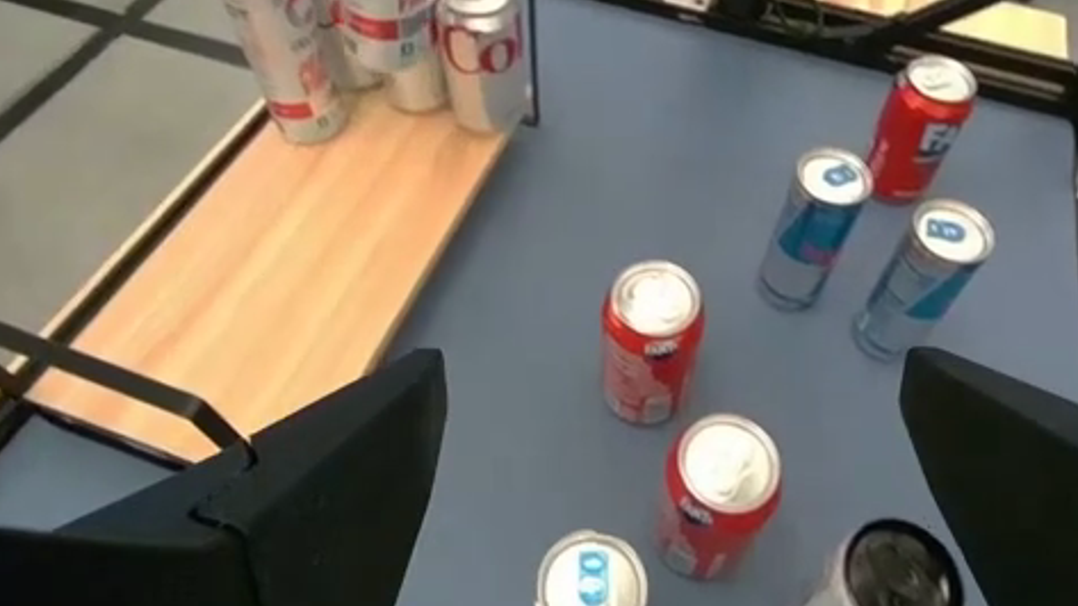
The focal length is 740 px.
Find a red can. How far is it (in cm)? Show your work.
Position in the image: (931, 96)
Endpoints: (882, 198), (951, 60)
Size in pixels = √((951 − 882)² + (198 − 60)²) = 154 px
True size ≈ 13.3 cm
Distance = focal length × true size ÷ size in pixels = 740 × 13.3 ÷ 154 = 63.9 cm
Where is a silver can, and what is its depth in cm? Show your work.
Position in the image: (272, 5)
Endpoints: (245, 54), (315, 27)
Size in pixels = √((315 − 245)² + (54 − 27)²) = 75 px
True size ≈ 5.4 cm
Distance = focal length × true size ÷ size in pixels = 740 × 5.4 ÷ 75 = 53.3 cm
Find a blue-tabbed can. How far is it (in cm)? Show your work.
Position in the image: (830, 190)
Endpoints: (780, 217), (845, 240)
Size in pixels = √((845 − 780)² + (240 − 217)²) = 69 px
True size ≈ 4.8 cm
Distance = focal length × true size ÷ size in pixels = 740 × 4.8 ÷ 69 = 51.5 cm
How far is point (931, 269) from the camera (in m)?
0.488
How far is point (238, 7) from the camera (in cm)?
51.1
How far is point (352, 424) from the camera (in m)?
0.079
